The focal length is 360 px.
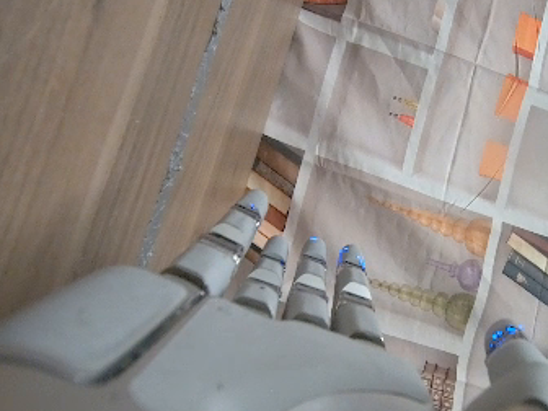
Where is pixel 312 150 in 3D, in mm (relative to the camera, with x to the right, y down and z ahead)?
(61, -75, 551)

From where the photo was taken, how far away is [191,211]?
0.361 m

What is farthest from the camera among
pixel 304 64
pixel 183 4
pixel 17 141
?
pixel 304 64

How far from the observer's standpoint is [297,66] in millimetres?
569

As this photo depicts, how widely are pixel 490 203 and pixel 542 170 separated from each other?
102mm

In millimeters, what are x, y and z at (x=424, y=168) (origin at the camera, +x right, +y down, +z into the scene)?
(233, -53, 531)

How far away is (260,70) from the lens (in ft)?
1.477

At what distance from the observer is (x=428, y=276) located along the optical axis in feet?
1.698

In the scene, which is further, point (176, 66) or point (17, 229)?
point (176, 66)

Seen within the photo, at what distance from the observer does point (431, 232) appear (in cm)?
51.9

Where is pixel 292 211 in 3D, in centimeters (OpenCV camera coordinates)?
(3.2, 0.9, 54.7)

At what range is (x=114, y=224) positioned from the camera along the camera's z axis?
0.785ft

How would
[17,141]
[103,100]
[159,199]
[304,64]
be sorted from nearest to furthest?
[17,141], [103,100], [159,199], [304,64]

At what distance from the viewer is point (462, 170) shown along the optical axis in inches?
20.62

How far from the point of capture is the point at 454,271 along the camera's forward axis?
20.09 inches

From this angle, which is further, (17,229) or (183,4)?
(183,4)

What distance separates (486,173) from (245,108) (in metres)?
0.374

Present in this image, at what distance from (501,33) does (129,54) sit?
1.845ft

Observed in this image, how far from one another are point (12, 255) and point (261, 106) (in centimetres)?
37.0

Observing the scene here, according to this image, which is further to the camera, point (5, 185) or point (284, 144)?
point (284, 144)

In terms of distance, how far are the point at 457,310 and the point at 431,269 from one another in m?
0.073

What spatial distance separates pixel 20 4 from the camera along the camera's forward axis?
147mm

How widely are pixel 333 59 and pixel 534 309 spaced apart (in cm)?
47.8
